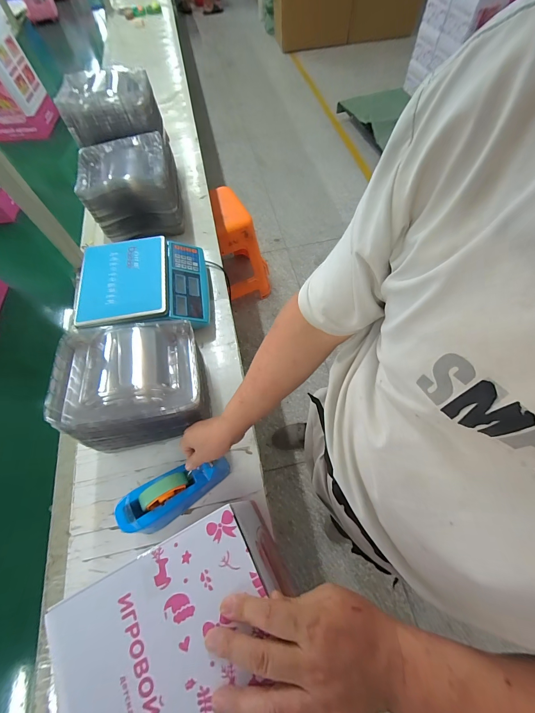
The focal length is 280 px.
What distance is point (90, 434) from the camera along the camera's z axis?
50.3cm

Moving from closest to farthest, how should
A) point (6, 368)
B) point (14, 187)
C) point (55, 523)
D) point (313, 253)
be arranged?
1. point (55, 523)
2. point (14, 187)
3. point (6, 368)
4. point (313, 253)

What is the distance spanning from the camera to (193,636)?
0.264m

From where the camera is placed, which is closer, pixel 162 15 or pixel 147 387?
pixel 147 387

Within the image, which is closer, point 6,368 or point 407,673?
point 407,673

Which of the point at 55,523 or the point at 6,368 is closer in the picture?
the point at 55,523

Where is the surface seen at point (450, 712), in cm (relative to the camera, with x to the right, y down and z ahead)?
(14.5, 28.1, 22.4)

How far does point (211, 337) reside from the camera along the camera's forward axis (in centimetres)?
77.3

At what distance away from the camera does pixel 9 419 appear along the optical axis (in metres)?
0.803

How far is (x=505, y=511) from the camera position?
0.620 ft

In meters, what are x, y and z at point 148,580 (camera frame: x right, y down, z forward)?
(-0.118, 0.223, 0.283)

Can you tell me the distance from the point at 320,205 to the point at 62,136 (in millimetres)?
1459

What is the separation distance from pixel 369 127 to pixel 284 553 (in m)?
2.707

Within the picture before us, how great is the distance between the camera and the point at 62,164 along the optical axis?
1329 millimetres

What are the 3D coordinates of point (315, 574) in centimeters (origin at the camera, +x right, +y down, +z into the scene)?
(18.2, 82.8, 107.8)

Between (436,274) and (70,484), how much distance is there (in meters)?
0.756

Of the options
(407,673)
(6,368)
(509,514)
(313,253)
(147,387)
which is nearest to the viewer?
(509,514)

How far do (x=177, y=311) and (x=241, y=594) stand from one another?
579mm

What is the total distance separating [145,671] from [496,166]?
1.513 feet

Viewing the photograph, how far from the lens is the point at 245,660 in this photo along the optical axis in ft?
0.781

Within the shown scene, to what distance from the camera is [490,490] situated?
0.198m

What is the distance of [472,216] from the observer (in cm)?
16.5

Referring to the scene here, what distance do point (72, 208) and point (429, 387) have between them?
1722 millimetres
